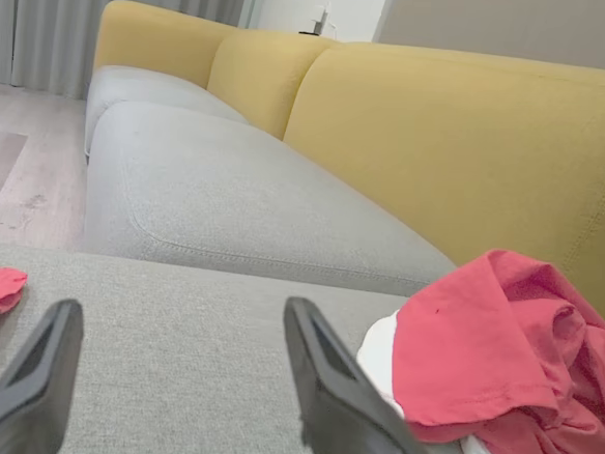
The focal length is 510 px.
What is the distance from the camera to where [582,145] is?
2.670ft

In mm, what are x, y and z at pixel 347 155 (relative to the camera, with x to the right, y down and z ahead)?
(106, -177, 1362)

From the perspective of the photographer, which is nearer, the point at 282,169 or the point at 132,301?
the point at 132,301

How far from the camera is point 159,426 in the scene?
244mm

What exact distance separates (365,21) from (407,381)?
6.368ft

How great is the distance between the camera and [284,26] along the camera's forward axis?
2820 millimetres

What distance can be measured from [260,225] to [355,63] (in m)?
0.885

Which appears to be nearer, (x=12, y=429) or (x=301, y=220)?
(x=12, y=429)

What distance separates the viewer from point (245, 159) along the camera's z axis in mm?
1030

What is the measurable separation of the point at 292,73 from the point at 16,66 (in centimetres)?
238.7

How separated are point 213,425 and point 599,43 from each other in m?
1.232

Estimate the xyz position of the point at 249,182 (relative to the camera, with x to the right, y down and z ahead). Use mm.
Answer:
(-89, -73, 851)

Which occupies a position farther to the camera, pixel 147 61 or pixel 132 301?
pixel 147 61

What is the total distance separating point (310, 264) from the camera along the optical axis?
69.2 cm

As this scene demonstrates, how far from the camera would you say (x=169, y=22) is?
8.754 feet

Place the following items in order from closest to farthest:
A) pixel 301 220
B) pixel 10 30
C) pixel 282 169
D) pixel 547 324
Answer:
pixel 547 324, pixel 301 220, pixel 282 169, pixel 10 30

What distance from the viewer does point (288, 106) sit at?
1.793m

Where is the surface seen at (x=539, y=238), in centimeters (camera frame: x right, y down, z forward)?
(33.8, 2.1, 83.1)

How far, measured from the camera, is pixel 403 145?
1.161 m

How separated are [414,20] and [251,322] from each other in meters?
1.646

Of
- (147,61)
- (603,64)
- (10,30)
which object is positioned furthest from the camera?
(10,30)

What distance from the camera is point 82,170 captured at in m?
1.876

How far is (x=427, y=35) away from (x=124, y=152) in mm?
1135
